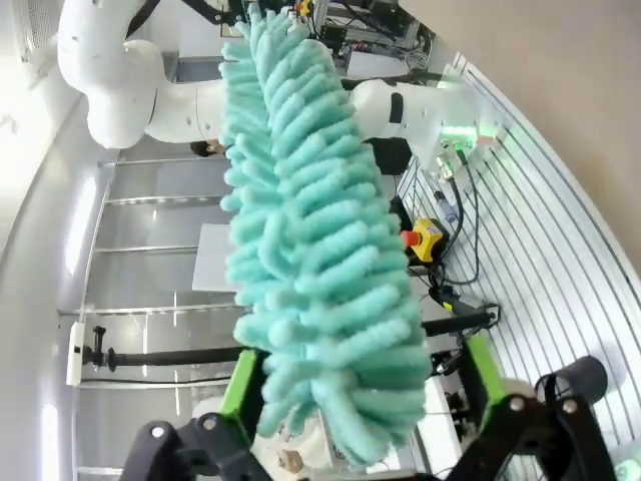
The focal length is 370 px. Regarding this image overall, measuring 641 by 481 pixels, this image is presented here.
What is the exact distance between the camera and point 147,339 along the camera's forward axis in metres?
2.874

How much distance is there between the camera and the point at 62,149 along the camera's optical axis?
261.8cm

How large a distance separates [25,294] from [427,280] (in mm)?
2731

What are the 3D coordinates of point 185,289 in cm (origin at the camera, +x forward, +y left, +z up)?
(321.3, 118.3, -34.2)

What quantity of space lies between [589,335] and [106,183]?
13.607ft

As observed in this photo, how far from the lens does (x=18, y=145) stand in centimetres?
176.8

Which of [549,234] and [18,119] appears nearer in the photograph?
[549,234]

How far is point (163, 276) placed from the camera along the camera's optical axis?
10.559ft

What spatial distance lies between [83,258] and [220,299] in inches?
56.27

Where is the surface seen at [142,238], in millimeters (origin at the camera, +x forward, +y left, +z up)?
(3334, 1691, 127)

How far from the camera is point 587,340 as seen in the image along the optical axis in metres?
0.401

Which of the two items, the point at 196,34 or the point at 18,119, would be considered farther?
the point at 196,34

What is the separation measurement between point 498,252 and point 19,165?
2644 millimetres

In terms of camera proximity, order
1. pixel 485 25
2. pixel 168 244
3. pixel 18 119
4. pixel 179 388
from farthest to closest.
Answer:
1. pixel 168 244
2. pixel 179 388
3. pixel 18 119
4. pixel 485 25

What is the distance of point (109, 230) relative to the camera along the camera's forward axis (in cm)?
328.0

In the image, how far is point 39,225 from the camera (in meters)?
2.334

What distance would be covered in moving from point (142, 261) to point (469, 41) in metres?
3.377

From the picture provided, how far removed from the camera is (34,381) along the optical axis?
2.015m

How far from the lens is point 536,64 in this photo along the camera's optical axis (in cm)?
33.1

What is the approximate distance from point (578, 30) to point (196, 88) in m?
0.505

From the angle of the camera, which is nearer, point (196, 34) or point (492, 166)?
point (492, 166)

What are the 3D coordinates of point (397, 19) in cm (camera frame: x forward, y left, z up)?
(180.1, -48.4, 135.8)

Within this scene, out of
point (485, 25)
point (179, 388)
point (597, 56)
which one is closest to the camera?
point (597, 56)
